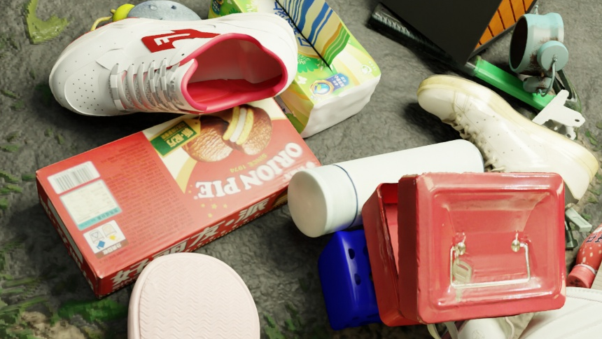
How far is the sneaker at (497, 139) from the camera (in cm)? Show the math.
Opposite edges: (418, 86), (586, 189)
Actual size across the line of sight ≈ 23.9 cm
Apparent size = √((586 - 418)² + (189 - 86)²) = 197 px
Focal length ≈ 640 px
Depth = focal length · actual size / apparent size = 640 · 23.9 / 197 = 77.6 cm
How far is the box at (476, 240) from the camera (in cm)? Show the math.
Opposite edges: (367, 248), (564, 248)
Actual size across the line of sight ≈ 17.8 cm
Apparent size = 564 - 367 = 197 px
Depth = focal length · actual size / apparent size = 640 · 17.8 / 197 = 57.8 cm
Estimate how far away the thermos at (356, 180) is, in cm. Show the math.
Opposite edges: (289, 210), (481, 154)
Actual size across the line of sight ≈ 21.1 cm
Apparent size = √((481 - 289)² + (210 - 154)²) = 200 px
Depth = focal length · actual size / apparent size = 640 · 21.1 / 200 = 67.5 cm
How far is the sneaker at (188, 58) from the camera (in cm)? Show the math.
Opposite edges: (51, 71), (298, 60)
Actual size across the line of sight ≈ 23.0 cm
Apparent size = √((298 - 51)² + (71 - 60)²) = 247 px
Depth = focal length · actual size / apparent size = 640 · 23.0 / 247 = 59.6 cm
